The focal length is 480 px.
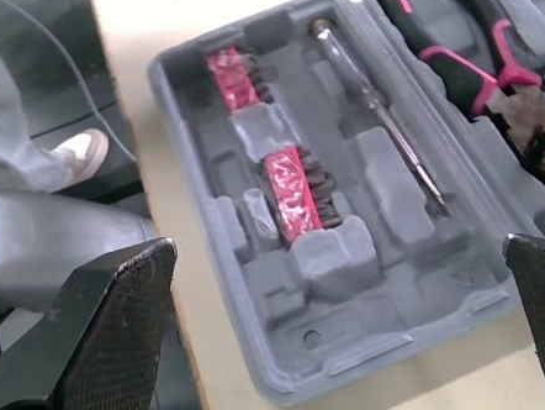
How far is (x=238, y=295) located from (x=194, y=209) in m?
0.061

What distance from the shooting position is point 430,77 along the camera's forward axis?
0.240 meters

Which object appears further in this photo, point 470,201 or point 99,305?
point 470,201

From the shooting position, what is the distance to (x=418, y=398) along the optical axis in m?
0.188

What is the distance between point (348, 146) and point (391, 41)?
0.066 meters

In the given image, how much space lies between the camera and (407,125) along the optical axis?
231mm

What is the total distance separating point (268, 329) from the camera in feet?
0.682

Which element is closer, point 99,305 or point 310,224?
point 99,305

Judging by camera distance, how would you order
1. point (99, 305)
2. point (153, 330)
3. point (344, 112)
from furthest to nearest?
1. point (344, 112)
2. point (153, 330)
3. point (99, 305)

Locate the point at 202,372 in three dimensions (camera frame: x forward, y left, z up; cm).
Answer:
(21.1, 3.1, -7.4)

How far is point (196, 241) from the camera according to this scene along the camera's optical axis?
239mm

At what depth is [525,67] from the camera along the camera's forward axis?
22.9cm

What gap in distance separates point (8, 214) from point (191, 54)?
19.2cm

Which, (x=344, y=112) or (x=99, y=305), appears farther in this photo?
(x=344, y=112)

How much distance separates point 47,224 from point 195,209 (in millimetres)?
201

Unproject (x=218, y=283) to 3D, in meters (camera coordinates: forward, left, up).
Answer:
(0.215, 0.024, -0.035)

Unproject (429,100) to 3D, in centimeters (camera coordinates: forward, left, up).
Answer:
(23.4, -7.7, 5.1)

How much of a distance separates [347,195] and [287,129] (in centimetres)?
4.8

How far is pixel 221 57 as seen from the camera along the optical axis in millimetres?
272

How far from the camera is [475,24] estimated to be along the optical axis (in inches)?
10.21

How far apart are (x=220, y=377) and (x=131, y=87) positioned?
0.182 m

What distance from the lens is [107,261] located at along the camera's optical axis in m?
0.082

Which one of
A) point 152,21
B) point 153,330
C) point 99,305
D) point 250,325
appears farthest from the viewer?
point 152,21
